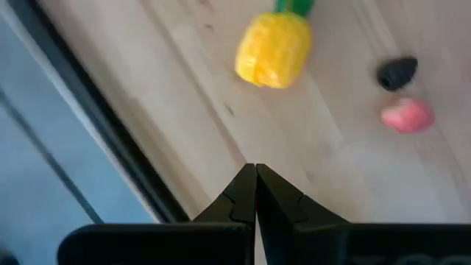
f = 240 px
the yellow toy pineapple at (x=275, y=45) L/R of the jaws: Right
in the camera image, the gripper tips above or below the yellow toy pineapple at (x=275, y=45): Below
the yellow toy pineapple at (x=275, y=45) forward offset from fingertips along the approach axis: 7 centimeters
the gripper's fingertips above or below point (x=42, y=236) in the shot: Above
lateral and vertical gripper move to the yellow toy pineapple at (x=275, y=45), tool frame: 2 centimeters to the right, 6 centimeters up
